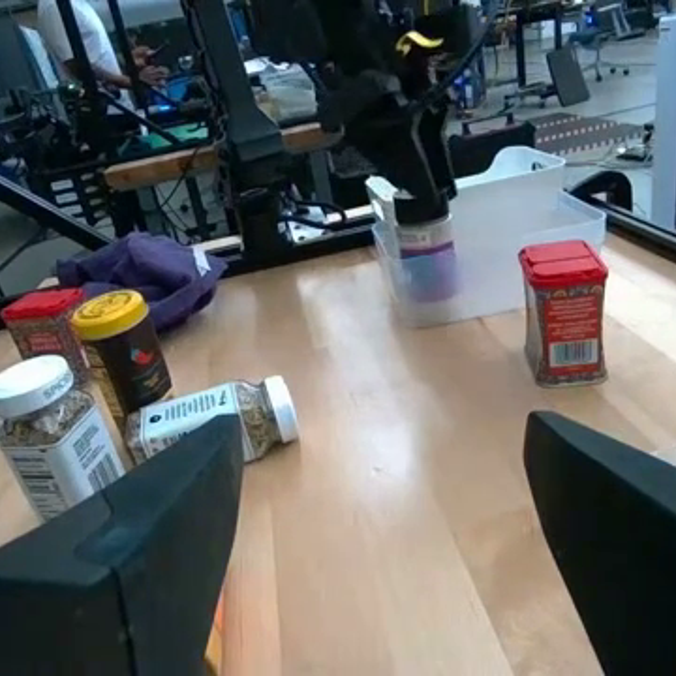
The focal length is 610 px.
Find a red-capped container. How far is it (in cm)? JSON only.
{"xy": [562, 263], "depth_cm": 39.5}
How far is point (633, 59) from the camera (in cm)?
461.2
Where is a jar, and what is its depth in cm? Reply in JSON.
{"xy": [57, 444], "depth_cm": 33.7}
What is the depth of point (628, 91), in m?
4.463
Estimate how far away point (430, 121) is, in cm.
49.6
